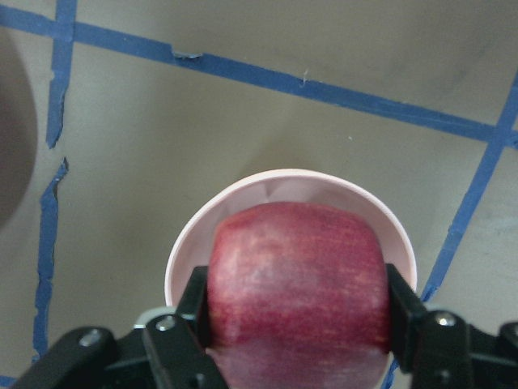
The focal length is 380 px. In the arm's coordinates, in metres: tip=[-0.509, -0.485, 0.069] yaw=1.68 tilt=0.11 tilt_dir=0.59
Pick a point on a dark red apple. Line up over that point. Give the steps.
Dark red apple: pixel (296, 280)
Spot straight below the gripper: (292, 285)
Offset right in the picture ≈ -0.002 m
Offset up in the picture ≈ 0.019 m
Picture right, in the arm's axes = (cos(yaw), sin(yaw)) = (cos(1.68), sin(1.68)) = (-0.109, 0.994)
Picture up, in the arm's axes = (-sin(yaw), cos(yaw)) = (-0.994, -0.109)
Move = offset right × picture right + offset up × picture up = -0.002 × (-0.109, 0.994) + 0.019 × (-0.994, -0.109) = (-0.019, -0.004) m
Goal = tip + move = (-0.509, -0.485) + (-0.019, -0.004) = (-0.528, -0.489) m
Distance to move = √((-0.019)² + (-0.004)²) = 0.019 m
Lined up before moving (within 0.02 m)? 0.019 < 0.02, so yes
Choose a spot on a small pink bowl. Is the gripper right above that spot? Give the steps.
Small pink bowl: pixel (324, 187)
Spot straight below the gripper: (292, 285)
Offset right in the picture ≈ 0.023 m
Offset up in the picture ≈ 0.024 m
Picture right, in the arm's axes = (cos(yaw), sin(yaw)) = (cos(1.68), sin(1.68)) = (-0.109, 0.994)
Picture up, in the arm's axes = (-sin(yaw), cos(yaw)) = (-0.994, -0.109)
Move = offset right × picture right + offset up × picture up = 0.023 × (-0.109, 0.994) + 0.024 × (-0.994, -0.109) = (-0.026, 0.020) m
Goal = tip + move = (-0.509, -0.485) + (-0.026, 0.020) = (-0.535, -0.465) m
Distance to move = √((-0.026)² + 0.020²) = 0.033 m
Lined up (within 0.02 m)? 0.033 ≥ 0.02, so no
